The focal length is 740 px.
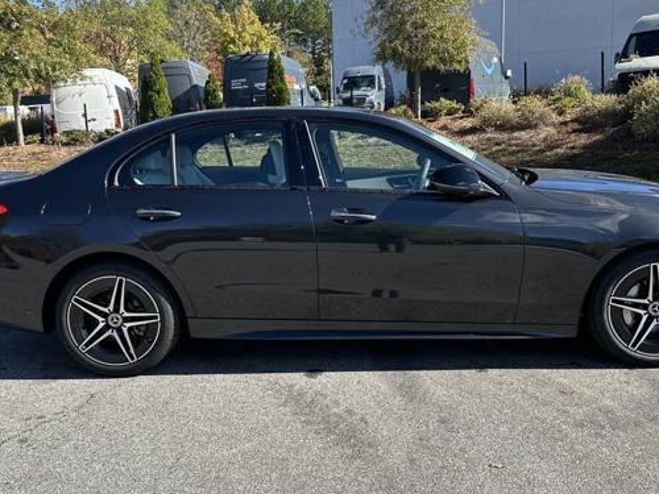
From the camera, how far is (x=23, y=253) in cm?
433

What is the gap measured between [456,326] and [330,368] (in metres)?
0.81

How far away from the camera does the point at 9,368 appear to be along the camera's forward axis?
4.63 metres

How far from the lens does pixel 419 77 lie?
71.6 ft

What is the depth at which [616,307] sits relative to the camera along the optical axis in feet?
13.6

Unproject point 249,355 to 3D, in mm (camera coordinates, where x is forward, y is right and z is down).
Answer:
(4735, -507, 689)

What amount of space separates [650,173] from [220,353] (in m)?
10.5

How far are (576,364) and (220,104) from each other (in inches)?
922

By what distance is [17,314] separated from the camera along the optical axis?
4410 mm

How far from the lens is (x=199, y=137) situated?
4.46 m

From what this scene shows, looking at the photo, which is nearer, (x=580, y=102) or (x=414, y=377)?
(x=414, y=377)

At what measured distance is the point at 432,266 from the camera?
4.12 meters

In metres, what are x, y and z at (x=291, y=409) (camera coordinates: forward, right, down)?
(3.89, -0.20, 0.85)

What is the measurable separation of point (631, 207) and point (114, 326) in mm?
3039

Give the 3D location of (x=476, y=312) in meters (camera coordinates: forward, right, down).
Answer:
(4.18, 0.84, 0.37)

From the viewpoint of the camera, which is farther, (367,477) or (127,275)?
(127,275)

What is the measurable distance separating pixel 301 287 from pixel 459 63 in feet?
58.8

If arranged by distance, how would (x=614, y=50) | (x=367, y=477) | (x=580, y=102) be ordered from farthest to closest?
(x=614, y=50)
(x=580, y=102)
(x=367, y=477)

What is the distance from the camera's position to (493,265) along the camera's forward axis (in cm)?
411

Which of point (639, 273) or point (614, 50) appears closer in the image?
point (639, 273)

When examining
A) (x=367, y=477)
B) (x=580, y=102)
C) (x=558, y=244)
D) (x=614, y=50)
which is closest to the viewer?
(x=367, y=477)

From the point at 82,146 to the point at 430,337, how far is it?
1934 centimetres

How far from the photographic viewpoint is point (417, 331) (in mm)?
4242
